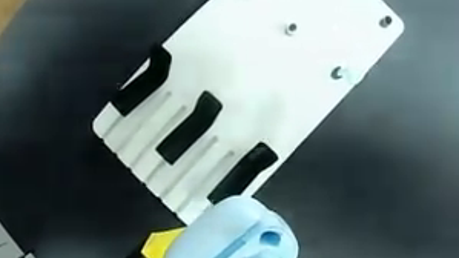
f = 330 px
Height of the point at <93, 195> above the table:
0 cm
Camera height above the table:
30 cm
